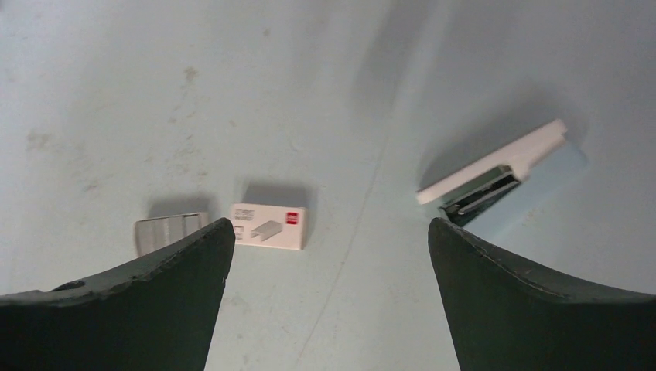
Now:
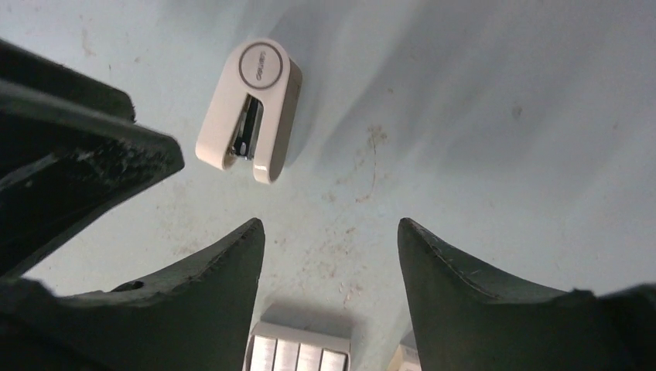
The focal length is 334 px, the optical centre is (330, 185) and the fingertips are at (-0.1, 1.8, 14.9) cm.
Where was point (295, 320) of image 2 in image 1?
[170, 211]
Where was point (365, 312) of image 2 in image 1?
[213, 189]
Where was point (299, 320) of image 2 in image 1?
[172, 210]
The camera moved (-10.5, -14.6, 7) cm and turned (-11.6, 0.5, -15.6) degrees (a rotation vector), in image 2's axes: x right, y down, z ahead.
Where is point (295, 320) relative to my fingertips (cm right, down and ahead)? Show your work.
In image 1: (170, 211)
Lens distortion: small
With the camera's turn undone = (170, 211) rotated by (11.6, -0.5, 15.6) degrees = (172, 98)
Shift in y = 98 - 320 = -222 px
Pixels from centre = 98 - 185 = -87 px
Depth = (focal length · move down - pixels from centre · move ahead) / shift = (334 · (-14.6) - (-87) · 7) / (-222) = (-4876.4 - (-609)) / (-222) = -4267.4 / (-222) = 19.2 cm
Right of the camera = (x - centre x) · depth / focal length = (295 - 330) · 19.2 / 334 = -2.0 cm
Down from the camera = (y - centre y) · depth / focal length = (320 - 185) · 19.2 / 334 = 7.8 cm
Offset = (right, down, depth) - fingertips = (-2.0, 7.8, 19.2) - (-0.1, 1.8, 14.9) = (-1.9, 6.0, 4.3) cm
Would closing now pinch that exact spot? no
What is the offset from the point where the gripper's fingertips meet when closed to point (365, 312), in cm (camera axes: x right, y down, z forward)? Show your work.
In image 1: (213, 189)
Lens distortion: small
With the camera's turn undone = (213, 189) rotated by (11.6, -0.5, 15.6) degrees = (219, 88)
Shift in y = 88 - 312 = -224 px
Pixels from centre = 88 - 185 = -97 px
Depth = (focal length · move down - pixels from centre · move ahead) / shift = (334 · (-14.6) - (-97) · 7) / (-224) = (-4876.4 - (-679)) / (-224) = -4197.4 / (-224) = 18.7 cm
Right of the camera = (x - centre x) · depth / focal length = (365 - 330) · 18.7 / 334 = 2.0 cm
Down from the camera = (y - centre y) · depth / focal length = (312 - 185) · 18.7 / 334 = 7.1 cm
Offset = (right, down, depth) - fingertips = (2.0, 7.1, 18.7) - (-0.1, 1.8, 14.9) = (2.1, 5.3, 3.8) cm
Would closing now pinch that exact spot? no
